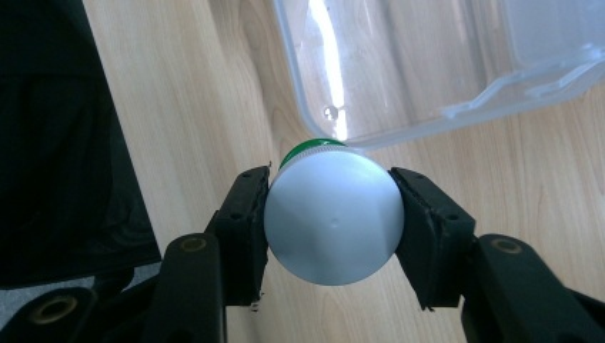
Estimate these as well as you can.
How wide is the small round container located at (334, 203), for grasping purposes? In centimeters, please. Around 4.0 centimeters.
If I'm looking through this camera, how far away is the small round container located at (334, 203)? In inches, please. Around 3.4 inches.
